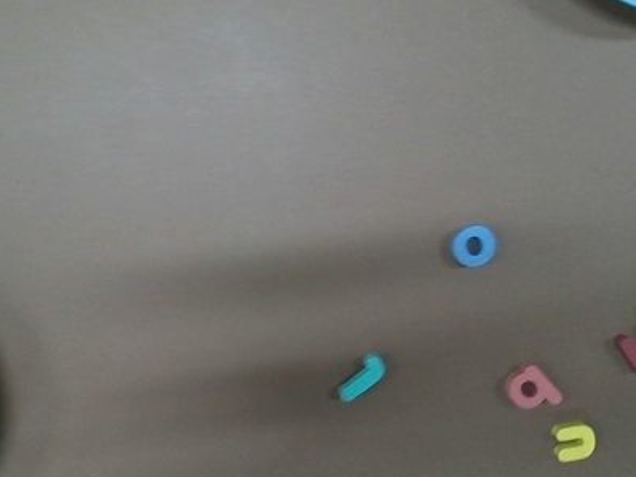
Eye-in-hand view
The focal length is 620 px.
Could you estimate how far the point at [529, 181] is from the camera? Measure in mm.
386 millimetres

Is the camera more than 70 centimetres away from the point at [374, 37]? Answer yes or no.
no

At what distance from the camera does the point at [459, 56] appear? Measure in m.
0.373 metres

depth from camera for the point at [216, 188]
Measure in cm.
36.7 centimetres

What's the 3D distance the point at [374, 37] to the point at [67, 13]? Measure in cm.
17.5 centimetres

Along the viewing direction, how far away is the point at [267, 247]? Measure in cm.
37.4 centimetres

